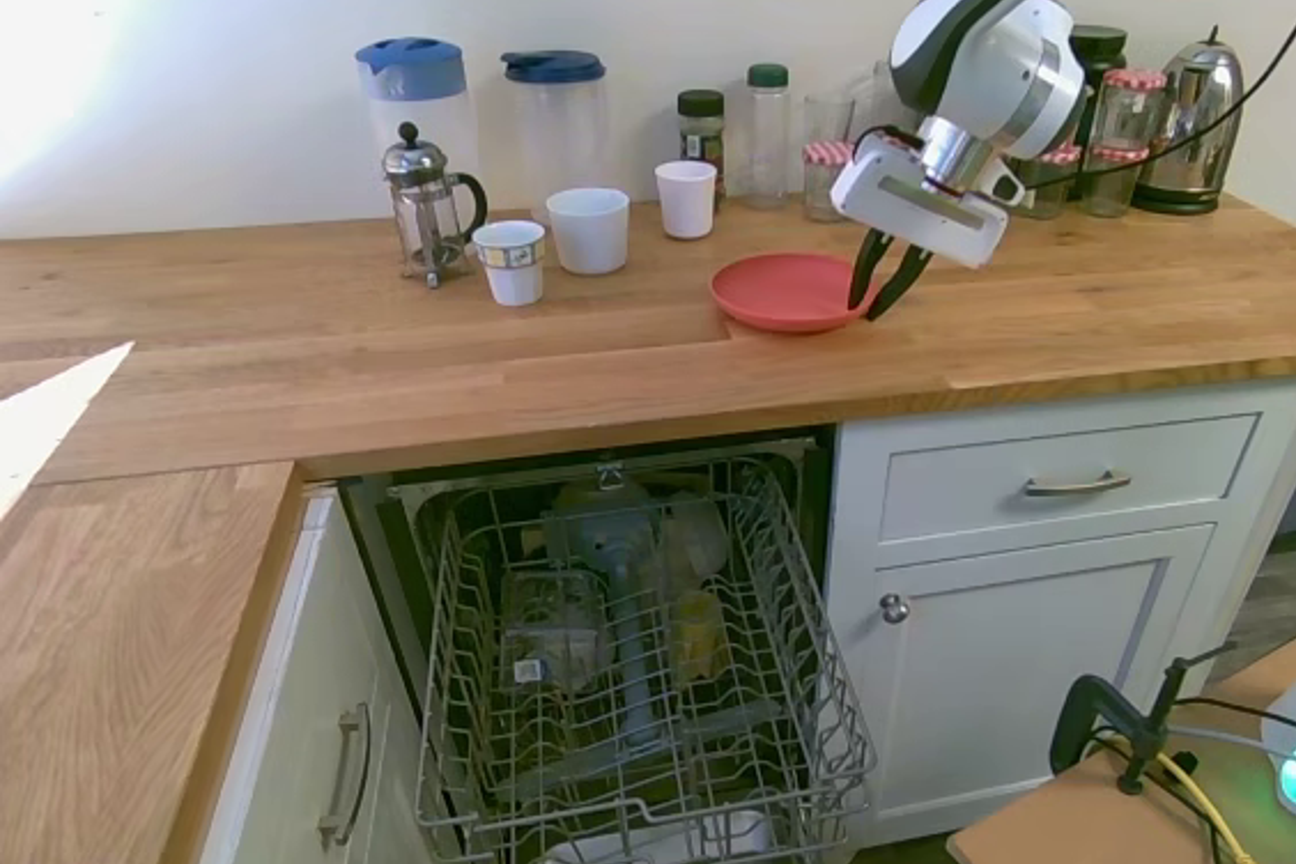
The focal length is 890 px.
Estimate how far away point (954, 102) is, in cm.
77.7
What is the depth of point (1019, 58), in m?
0.758
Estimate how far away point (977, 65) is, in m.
0.752
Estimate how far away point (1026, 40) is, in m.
0.761
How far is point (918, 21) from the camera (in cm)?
75.7
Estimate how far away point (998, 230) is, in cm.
97.2
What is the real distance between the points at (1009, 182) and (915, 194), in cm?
9.8
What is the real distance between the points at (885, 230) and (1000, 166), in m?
0.130
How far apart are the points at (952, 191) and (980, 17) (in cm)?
22.0
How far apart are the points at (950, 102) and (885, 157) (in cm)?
12.2
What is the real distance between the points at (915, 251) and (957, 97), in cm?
22.5
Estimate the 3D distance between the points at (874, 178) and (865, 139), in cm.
3.8
